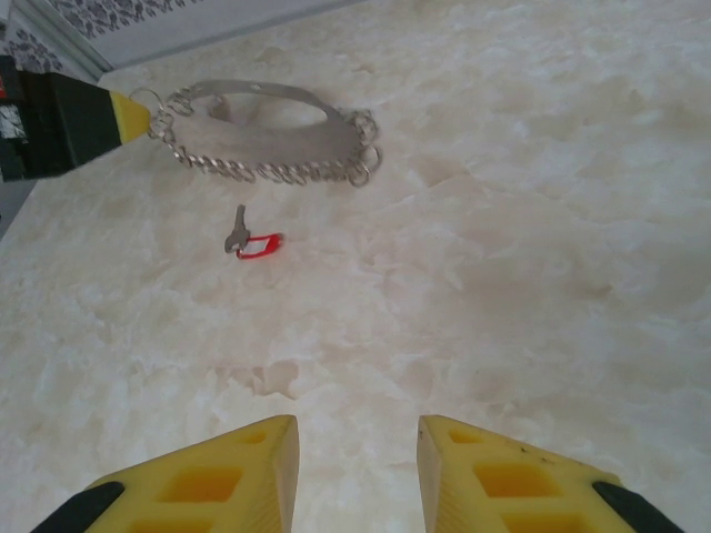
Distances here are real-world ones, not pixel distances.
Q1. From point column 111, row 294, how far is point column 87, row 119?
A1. Roughly 21.0 cm.

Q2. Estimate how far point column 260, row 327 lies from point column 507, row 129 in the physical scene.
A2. Roughly 24.2 cm.

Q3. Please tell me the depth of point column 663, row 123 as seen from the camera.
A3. Roughly 28.1 cm.

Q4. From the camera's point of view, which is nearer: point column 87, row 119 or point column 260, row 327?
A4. Point column 87, row 119.

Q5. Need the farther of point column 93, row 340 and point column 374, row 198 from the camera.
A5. Point column 93, row 340.

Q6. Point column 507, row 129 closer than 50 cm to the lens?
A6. Yes.

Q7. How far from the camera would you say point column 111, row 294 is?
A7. Roughly 43.7 cm.

